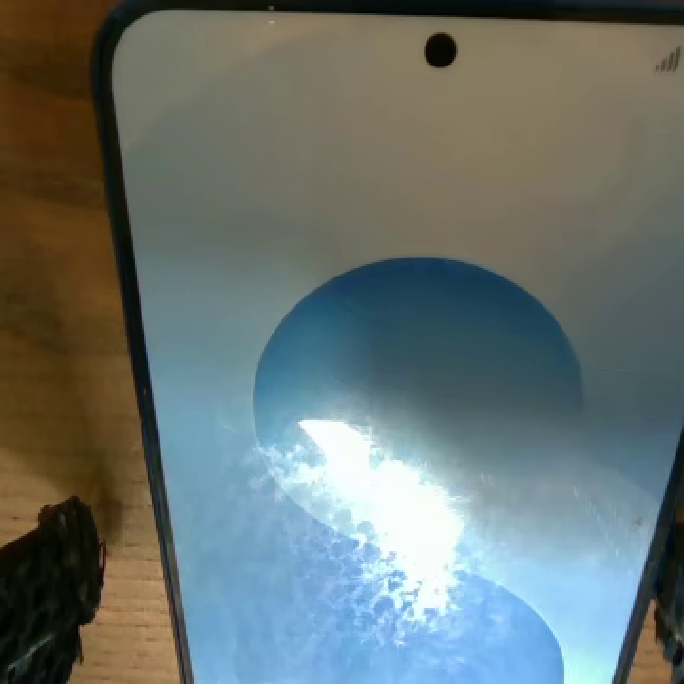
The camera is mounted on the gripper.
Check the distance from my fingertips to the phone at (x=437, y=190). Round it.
0.06 metres
